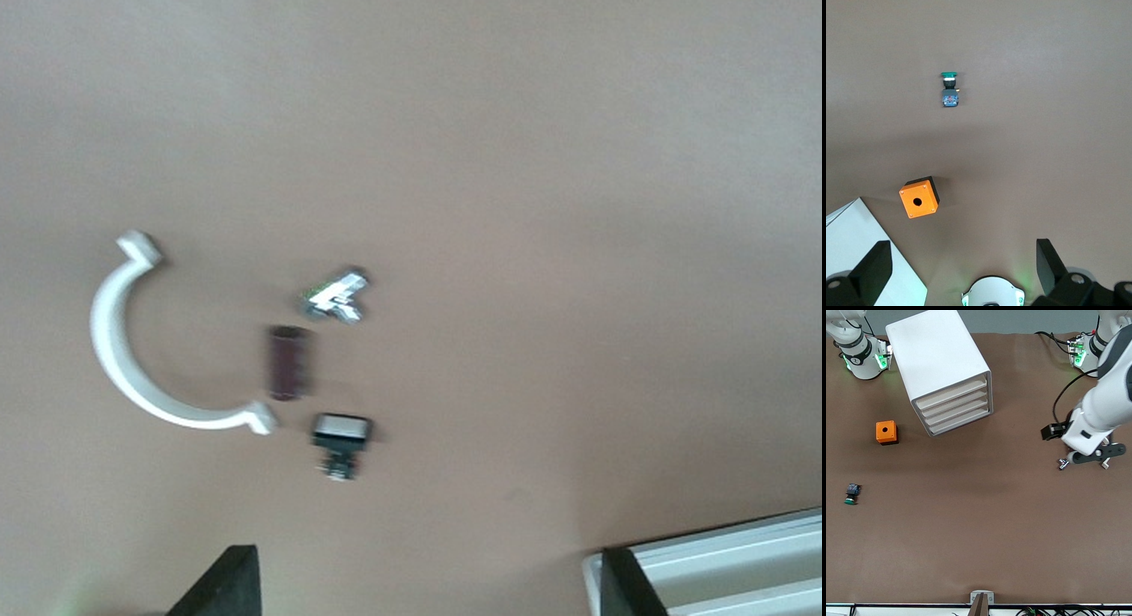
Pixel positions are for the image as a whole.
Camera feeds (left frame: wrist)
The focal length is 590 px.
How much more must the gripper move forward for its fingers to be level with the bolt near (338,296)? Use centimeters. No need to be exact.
~33 centimeters
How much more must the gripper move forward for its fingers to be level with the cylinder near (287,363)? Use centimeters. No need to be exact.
~34 centimeters
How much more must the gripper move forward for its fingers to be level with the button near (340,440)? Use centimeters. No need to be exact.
~35 centimeters
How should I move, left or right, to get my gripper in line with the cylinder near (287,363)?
left
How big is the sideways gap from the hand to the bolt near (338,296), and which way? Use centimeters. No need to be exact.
left by 10 centimeters
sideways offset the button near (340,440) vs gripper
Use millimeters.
left by 103 millimeters
